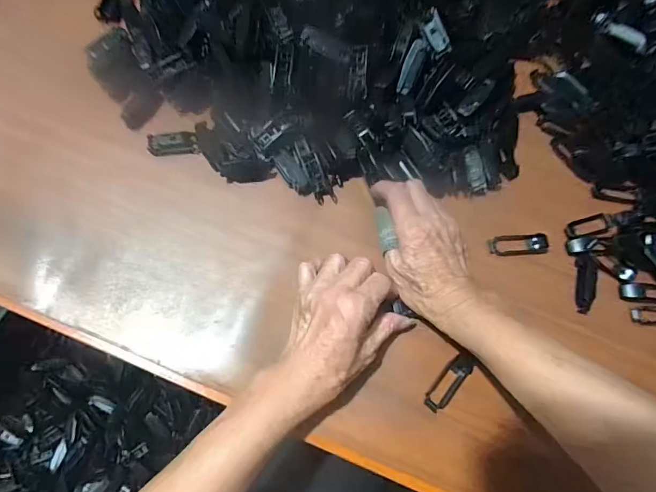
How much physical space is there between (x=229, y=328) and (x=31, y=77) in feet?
1.155

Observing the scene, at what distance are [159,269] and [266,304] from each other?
0.103m

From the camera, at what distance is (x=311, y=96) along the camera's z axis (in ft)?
1.295

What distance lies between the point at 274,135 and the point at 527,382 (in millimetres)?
297

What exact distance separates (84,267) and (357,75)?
30.7cm

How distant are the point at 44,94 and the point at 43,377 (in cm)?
51.4

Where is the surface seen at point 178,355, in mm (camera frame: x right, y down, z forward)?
(-130, 95, 355)

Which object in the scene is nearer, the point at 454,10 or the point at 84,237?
the point at 84,237

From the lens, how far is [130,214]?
391 millimetres

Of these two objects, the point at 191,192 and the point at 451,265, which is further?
the point at 191,192

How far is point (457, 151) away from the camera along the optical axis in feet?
1.394

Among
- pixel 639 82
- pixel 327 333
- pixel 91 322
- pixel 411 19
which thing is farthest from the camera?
pixel 639 82

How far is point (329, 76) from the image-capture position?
388 mm

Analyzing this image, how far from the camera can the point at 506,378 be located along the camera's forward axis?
0.997ft

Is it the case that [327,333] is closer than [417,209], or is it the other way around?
[327,333]

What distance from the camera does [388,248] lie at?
1.223ft

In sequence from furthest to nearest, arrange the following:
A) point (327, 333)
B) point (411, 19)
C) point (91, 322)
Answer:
point (411, 19) → point (91, 322) → point (327, 333)

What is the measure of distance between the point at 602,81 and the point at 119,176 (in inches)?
21.40

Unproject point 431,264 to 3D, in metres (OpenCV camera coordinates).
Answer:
(0.085, 0.015, 0.346)

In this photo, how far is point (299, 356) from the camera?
325 mm

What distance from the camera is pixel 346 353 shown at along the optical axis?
1.046 ft

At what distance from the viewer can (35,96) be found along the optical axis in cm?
42.5

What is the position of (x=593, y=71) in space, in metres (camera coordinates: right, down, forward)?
(0.314, -0.207, 0.504)
